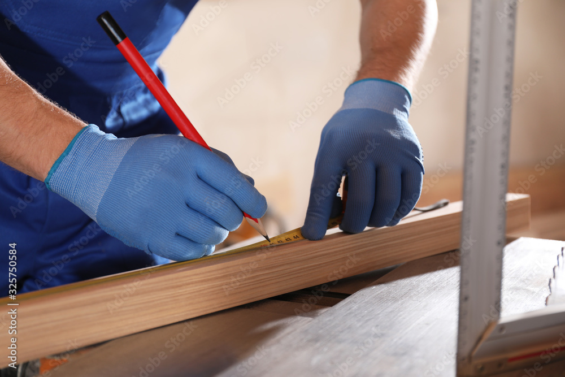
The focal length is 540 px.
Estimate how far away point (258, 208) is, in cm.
35.1
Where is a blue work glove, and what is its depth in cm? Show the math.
Position in the image: (155, 190)
Endpoints: (52, 167), (260, 216)
Apparent span = sqrt((260 - 52)^2 + (216 - 167)^2) = 214 px
Actual span ≈ 13.4 cm
Distance from the camera = focal length * actual span / apparent span = 540 * 13.4 / 214 = 33.8 cm
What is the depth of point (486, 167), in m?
0.229
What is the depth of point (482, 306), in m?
0.239
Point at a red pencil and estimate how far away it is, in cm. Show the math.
Position in the image: (159, 92)
Endpoints: (101, 14), (269, 241)
Apparent span = sqrt((269 - 101)^2 + (241 - 14)^2) = 282 px
Actual span ≈ 17.9 cm
Distance from the camera = focal length * actual span / apparent span = 540 * 17.9 / 282 = 34.3 cm
